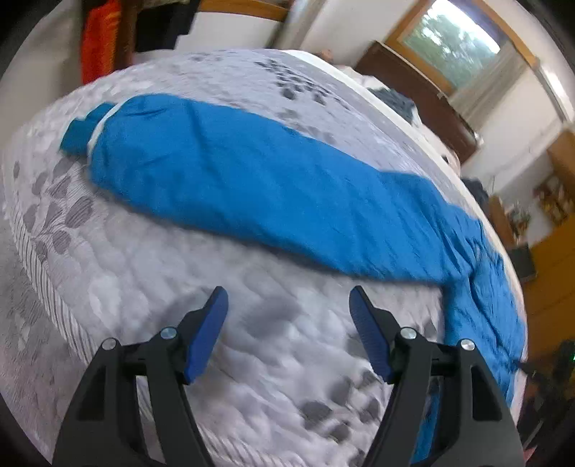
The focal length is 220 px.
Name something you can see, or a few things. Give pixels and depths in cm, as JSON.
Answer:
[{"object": "grey leaf-patterned quilted bedspread", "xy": [151, 259], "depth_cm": 11.4}]

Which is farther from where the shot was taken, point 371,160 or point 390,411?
point 371,160

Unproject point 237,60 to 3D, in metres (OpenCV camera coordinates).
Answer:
(-0.091, -0.309, 0.285)

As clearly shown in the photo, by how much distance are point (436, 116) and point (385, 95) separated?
827mm

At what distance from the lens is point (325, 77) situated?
1.357ft

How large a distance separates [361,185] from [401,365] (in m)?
0.182

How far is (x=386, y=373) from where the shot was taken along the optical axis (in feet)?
0.214

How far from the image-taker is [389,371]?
63 millimetres

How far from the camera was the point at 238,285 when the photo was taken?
13.1 cm

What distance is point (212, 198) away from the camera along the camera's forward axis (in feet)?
0.446

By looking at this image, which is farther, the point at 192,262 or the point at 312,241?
the point at 312,241

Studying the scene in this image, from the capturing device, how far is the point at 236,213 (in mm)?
138

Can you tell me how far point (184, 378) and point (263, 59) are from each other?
1.572ft

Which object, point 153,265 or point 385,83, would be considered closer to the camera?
point 153,265

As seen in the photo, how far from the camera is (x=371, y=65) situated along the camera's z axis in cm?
185.5

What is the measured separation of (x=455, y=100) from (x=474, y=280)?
2.705 metres

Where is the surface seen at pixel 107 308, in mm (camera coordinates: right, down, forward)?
(-103, 40, 89)

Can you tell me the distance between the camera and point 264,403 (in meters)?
0.103
